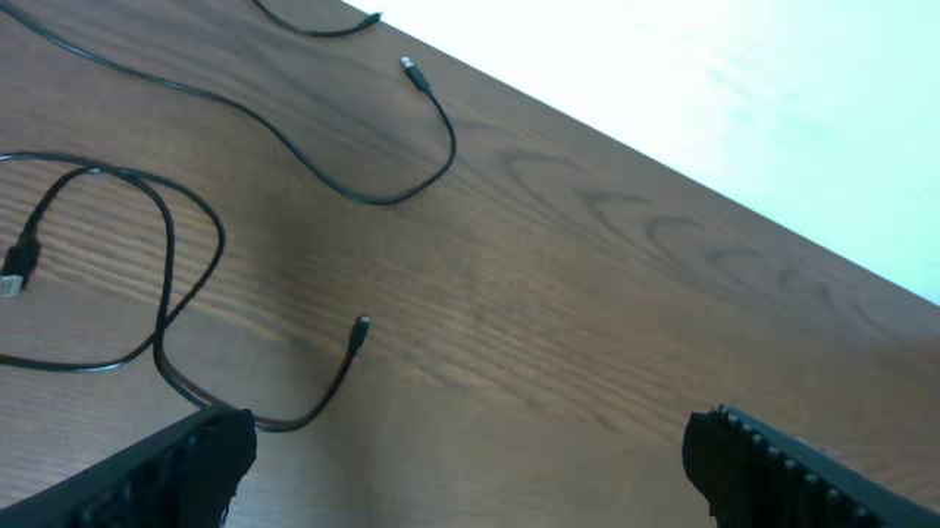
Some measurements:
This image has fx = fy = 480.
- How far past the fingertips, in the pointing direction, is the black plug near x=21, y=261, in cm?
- about 22.0 cm
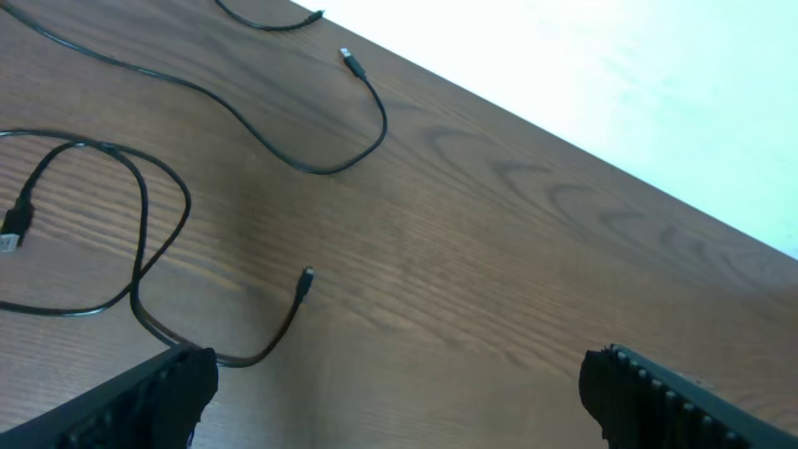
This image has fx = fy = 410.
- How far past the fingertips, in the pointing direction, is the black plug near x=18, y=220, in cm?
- about 22.2 cm
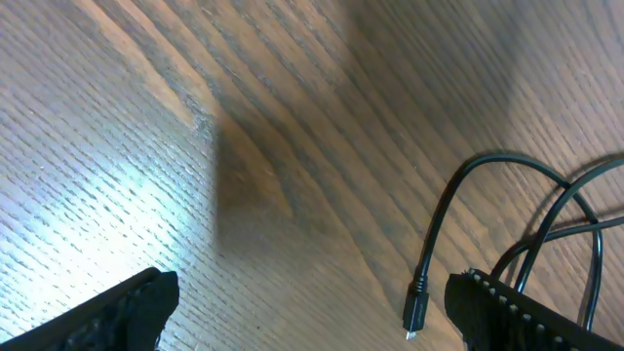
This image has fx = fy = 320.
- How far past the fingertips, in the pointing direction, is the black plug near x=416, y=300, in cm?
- about 5.5 cm
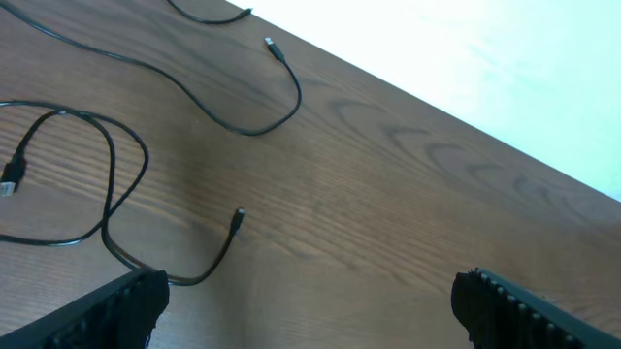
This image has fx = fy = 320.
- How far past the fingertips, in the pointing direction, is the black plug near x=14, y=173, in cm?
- about 22.0 cm
